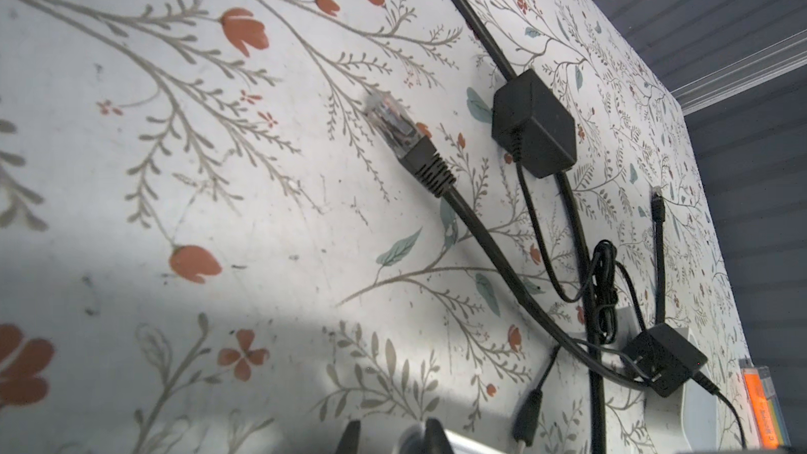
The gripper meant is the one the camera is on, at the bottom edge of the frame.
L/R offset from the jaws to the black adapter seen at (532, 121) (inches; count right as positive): 3.0
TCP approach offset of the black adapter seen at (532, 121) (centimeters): 12.8
